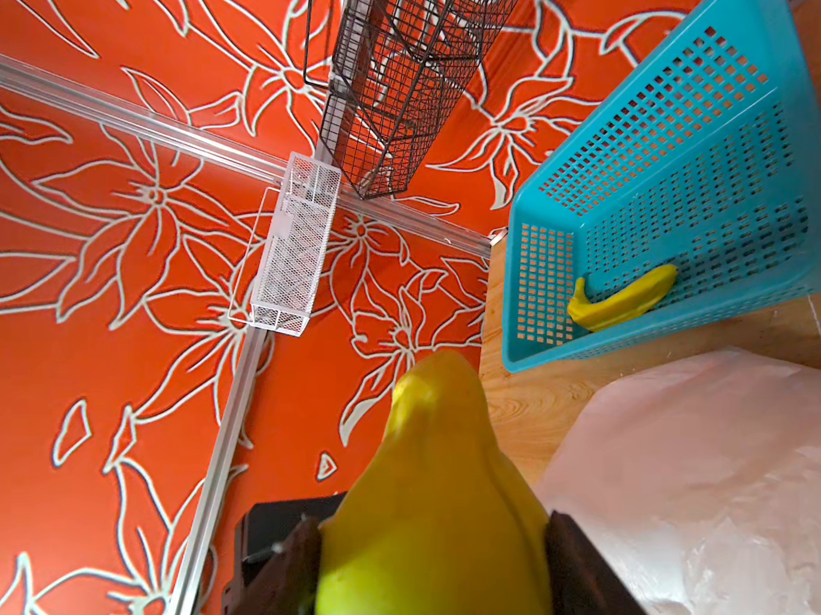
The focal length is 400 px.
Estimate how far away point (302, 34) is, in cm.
52.1
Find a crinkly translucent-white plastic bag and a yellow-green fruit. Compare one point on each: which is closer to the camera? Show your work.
Crinkly translucent-white plastic bag: at (811, 540), depth ≈ 18.6 cm
Yellow-green fruit: at (432, 602), depth ≈ 7.4 cm
Depths: 7.4 < 18.6
Answer: yellow-green fruit
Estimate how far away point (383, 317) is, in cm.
80.9
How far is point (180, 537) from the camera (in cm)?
59.8
